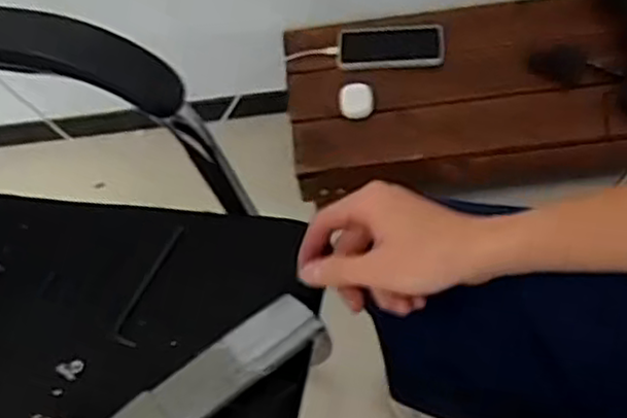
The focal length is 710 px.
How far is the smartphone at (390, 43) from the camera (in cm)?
114.4
